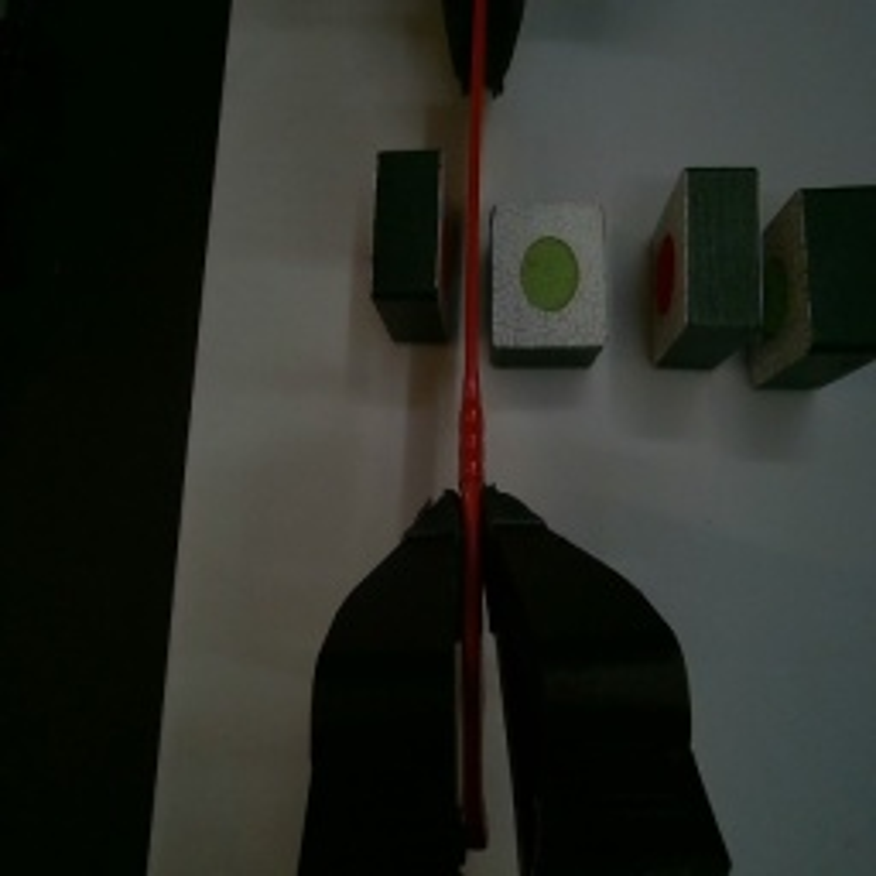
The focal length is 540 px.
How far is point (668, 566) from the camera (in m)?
0.150
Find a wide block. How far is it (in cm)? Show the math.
Position in the image: (706, 237)
Edges: (655, 268), (757, 268)
Size in pixels = 757 - 655 = 102 px
Actual size ≈ 2.6 cm
Depth = focal length · actual size / size in pixels = 540 · 2.6 / 102 = 13.8 cm
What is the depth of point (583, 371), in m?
0.158
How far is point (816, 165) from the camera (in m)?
0.158
